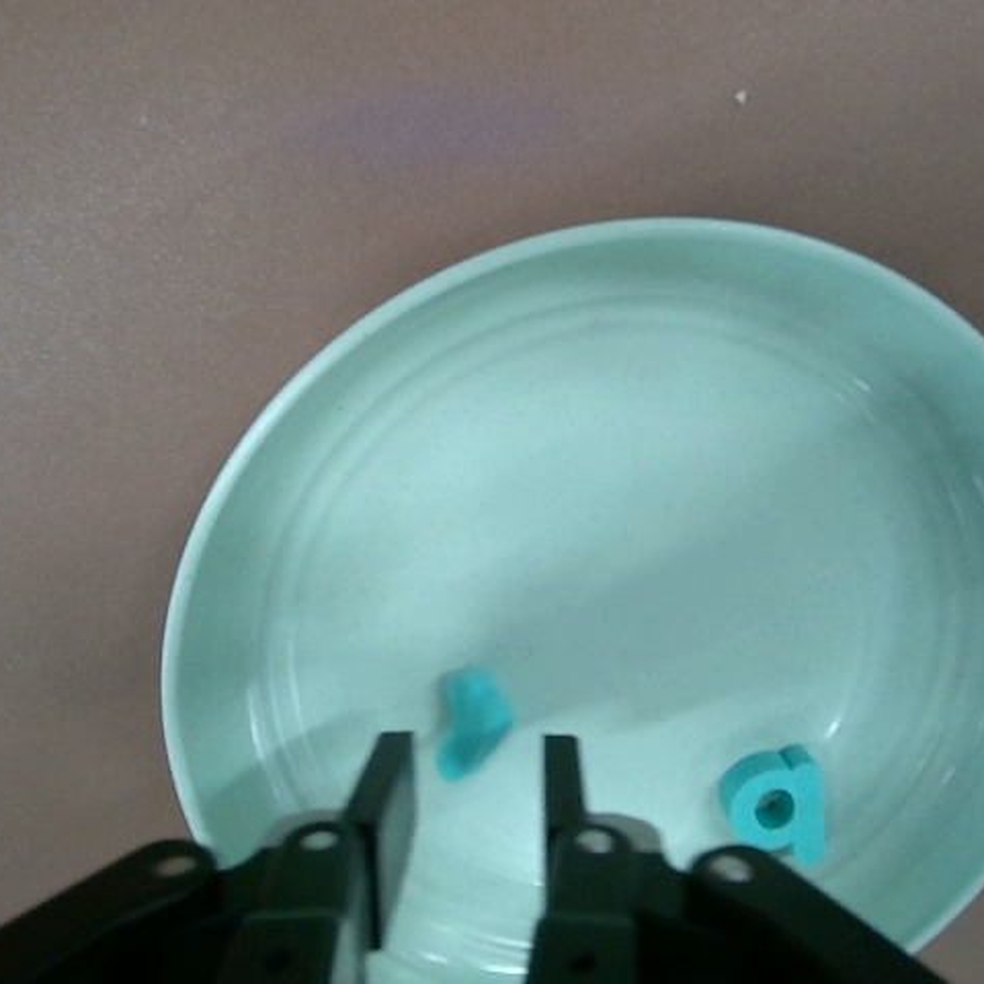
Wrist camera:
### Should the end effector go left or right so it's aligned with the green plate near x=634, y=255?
right

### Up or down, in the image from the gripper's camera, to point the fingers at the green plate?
up

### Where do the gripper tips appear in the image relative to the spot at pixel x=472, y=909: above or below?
above

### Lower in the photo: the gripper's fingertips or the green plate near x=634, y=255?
the gripper's fingertips

